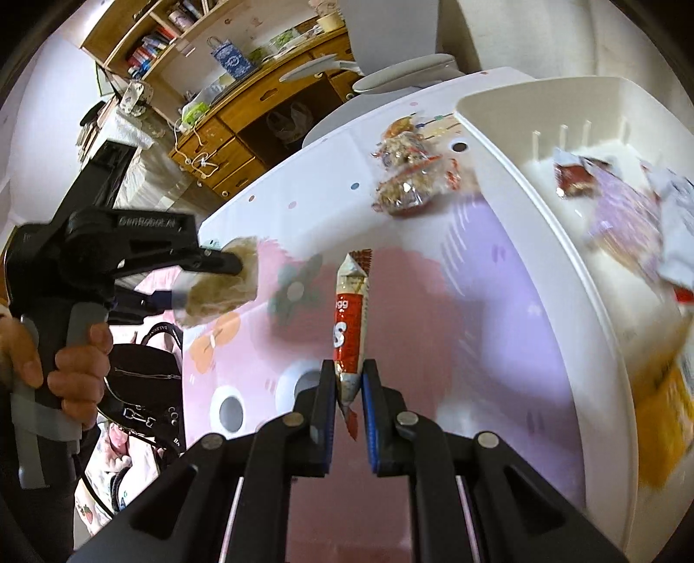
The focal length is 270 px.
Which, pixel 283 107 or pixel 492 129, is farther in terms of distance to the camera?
pixel 283 107

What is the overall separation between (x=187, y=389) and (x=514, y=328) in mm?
389

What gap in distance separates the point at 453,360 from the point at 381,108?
15.16 inches

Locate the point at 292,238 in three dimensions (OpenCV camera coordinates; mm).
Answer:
(-66, -72, 304)

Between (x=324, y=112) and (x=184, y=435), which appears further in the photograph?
(x=324, y=112)

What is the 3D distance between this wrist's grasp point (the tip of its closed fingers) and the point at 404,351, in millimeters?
80

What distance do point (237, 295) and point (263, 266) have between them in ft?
0.422

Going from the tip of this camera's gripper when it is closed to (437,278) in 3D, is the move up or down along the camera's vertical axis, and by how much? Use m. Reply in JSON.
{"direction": "up", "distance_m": 0.053}

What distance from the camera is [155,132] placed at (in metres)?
0.934

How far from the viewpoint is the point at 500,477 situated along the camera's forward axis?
0.158 ft

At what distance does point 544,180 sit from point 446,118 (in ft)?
0.540

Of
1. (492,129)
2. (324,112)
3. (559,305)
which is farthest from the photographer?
(324,112)

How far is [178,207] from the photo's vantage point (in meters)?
1.140

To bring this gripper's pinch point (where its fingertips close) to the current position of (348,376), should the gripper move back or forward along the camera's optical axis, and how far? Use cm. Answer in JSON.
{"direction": "back", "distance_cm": 2.0}

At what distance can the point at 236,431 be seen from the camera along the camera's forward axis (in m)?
0.242

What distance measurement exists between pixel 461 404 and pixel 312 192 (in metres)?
0.294

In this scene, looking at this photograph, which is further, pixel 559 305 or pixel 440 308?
pixel 440 308

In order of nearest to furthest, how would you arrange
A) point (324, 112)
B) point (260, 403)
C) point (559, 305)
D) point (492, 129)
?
point (559, 305)
point (492, 129)
point (260, 403)
point (324, 112)

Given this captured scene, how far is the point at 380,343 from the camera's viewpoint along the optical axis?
20.8 cm

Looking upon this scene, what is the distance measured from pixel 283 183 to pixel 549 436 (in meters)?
0.433

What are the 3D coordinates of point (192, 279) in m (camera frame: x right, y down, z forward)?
(-0.123, -0.015, 0.183)

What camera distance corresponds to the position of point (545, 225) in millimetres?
117

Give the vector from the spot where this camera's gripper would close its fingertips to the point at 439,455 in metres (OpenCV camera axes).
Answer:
(0.023, 0.006, -0.069)

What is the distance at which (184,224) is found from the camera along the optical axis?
128 mm

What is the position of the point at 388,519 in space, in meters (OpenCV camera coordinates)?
(0.030, 0.169, 0.149)

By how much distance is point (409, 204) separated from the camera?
0.232m

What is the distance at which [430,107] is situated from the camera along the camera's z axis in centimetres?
29.3
